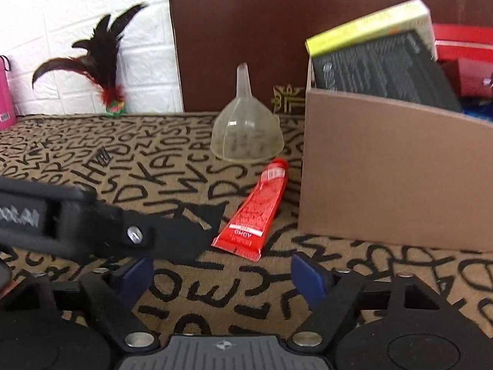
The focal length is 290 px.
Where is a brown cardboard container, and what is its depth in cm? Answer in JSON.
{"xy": [393, 172], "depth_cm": 16.5}
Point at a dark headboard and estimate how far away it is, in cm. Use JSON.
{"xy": [251, 9], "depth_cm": 36.0}
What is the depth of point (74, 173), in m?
0.337
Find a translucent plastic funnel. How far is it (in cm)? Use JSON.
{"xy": [246, 134], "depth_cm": 30.9}
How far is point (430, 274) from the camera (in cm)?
17.0
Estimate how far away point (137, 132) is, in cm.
41.4
